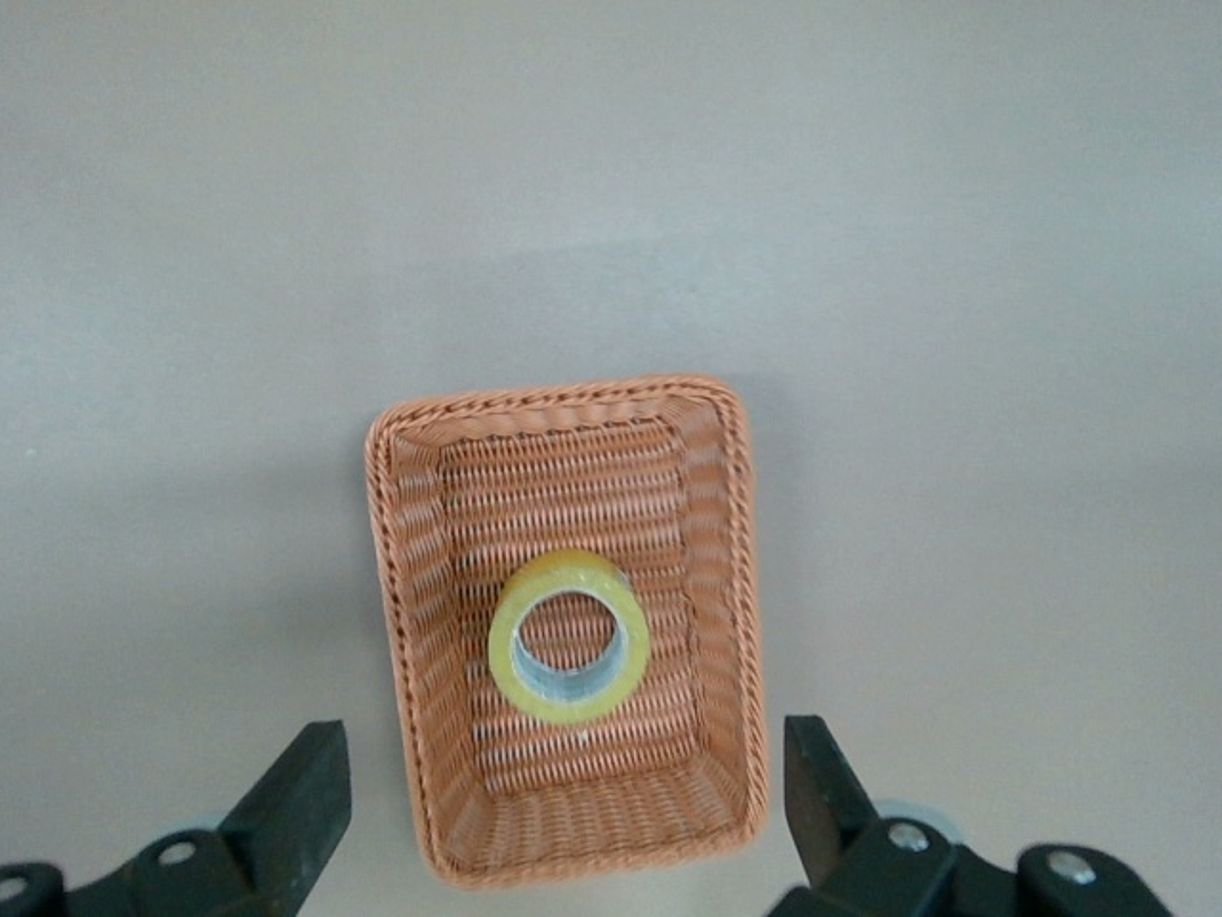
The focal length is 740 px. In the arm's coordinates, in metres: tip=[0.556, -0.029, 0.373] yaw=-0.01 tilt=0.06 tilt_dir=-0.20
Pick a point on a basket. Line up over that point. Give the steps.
Basket: pixel (631, 472)
Spot straight below the gripper: (566, 479)
Gap right in the image ≈ 0.047 m
Gap up in the image ≈ 0.004 m
Image right, in the arm's axes = (cos(yaw), sin(yaw)) = (cos(-0.01), sin(-0.01)) = (1.000, -0.010)
Image up, in the arm's axes = (-sin(yaw), cos(yaw)) = (0.010, 1.000)
Move = gap right × image right + gap up × image up = 0.047 × (1.000, -0.010) + 0.004 × (0.010, 1.000) = (0.047, 0.004) m
Target = tip + move = (0.556, -0.029) + (0.047, 0.004) = (0.603, -0.025) m
Length of the move = √(0.047² + 0.004²) = 0.047 m
Lined up before moving (within 0.02 m)? 0.047 ≥ 0.02, so no
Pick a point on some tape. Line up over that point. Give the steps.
Tape: pixel (558, 696)
Spot straight below the gripper: (566, 479)
Gap right in the image ≈ -0.009 m
Gap up in the image ≈ -0.156 m
Image right, in the arm's axes = (cos(yaw), sin(yaw)) = (cos(-0.01), sin(-0.01)) = (1.000, -0.010)
Image up, in the arm's axes = (-sin(yaw), cos(yaw)) = (0.010, 1.000)
Move = gap right × image right + gap up × image up = -0.009 × (1.000, -0.010) + (-0.156) × (0.010, 1.000) = (-0.011, -0.156) m
Target = tip + move = (0.556, -0.029) + (-0.011, -0.156) = (0.545, -0.185) m
Length of the move = √((-0.011)² + (-0.156)²) = 0.156 m
Lined up before moving (within 0.02 m)? 0.156 ≥ 0.02, so no
